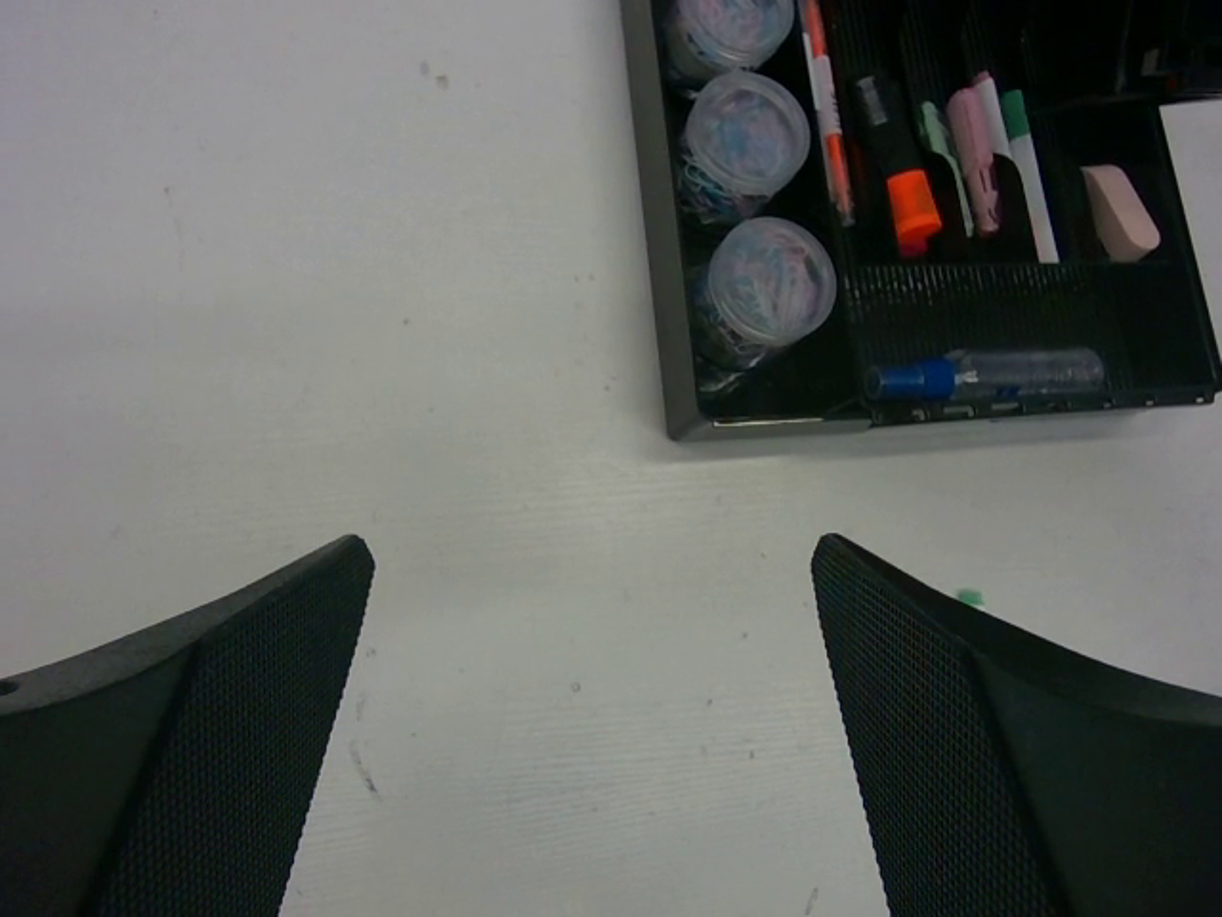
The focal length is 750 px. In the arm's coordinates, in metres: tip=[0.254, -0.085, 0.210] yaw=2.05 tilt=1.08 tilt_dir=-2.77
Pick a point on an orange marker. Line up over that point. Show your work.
Orange marker: pixel (913, 203)
Spot straight below the gripper: (511, 616)
Gap right in the image ≈ 0.197 m
Gap up in the image ≈ 0.210 m
Image right, in the arm's axes = (cos(yaw), sin(yaw)) = (cos(2.05), sin(2.05)) = (-0.461, 0.887)
Image up, in the arm's axes = (-sin(yaw), cos(yaw)) = (-0.887, -0.461)
Move = gap right × image right + gap up × image up = 0.197 × (-0.461, 0.887) + 0.210 × (-0.887, -0.461) = (-0.277, 0.078) m
Goal = tip + move = (0.254, -0.085) + (-0.277, 0.078) = (-0.023, -0.007) m
Length of the move = √((-0.277)² + 0.078²) = 0.288 m
Lined up before the move (within 0.02 m)? 0.288 ≥ 0.02, so no
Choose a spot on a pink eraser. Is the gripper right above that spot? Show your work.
Pink eraser: pixel (1117, 213)
Spot straight below the gripper: (511, 616)
Gap right in the image ≈ 0.321 m
Gap up in the image ≈ 0.220 m
Image right, in the arm's axes = (cos(yaw), sin(yaw)) = (cos(2.05), sin(2.05)) = (-0.461, 0.887)
Image up, in the arm's axes = (-sin(yaw), cos(yaw)) = (-0.887, -0.461)
Move = gap right × image right + gap up × image up = 0.321 × (-0.461, 0.887) + 0.220 × (-0.887, -0.461) = (-0.343, 0.183) m
Goal = tip + move = (0.254, -0.085) + (-0.343, 0.183) = (-0.089, 0.098) m
Length of the move = √((-0.343)² + 0.183²) = 0.389 m
Lined up (within 0.02 m)? 0.389 ≥ 0.02, so no
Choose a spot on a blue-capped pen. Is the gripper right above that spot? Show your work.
Blue-capped pen: pixel (984, 373)
Spot straight below the gripper: (511, 616)
Gap right in the image ≈ 0.235 m
Gap up in the image ≈ 0.123 m
Image right, in the arm's axes = (cos(yaw), sin(yaw)) = (cos(2.05), sin(2.05)) = (-0.461, 0.887)
Image up, in the arm's axes = (-sin(yaw), cos(yaw)) = (-0.887, -0.461)
Move = gap right × image right + gap up × image up = 0.235 × (-0.461, 0.887) + 0.123 × (-0.887, -0.461) = (-0.217, 0.152) m
Goal = tip + move = (0.254, -0.085) + (-0.217, 0.152) = (0.037, 0.067) m
Length of the move = √((-0.217)² + 0.152²) = 0.265 m
Lined up (within 0.02 m)? 0.265 ≥ 0.02, so no
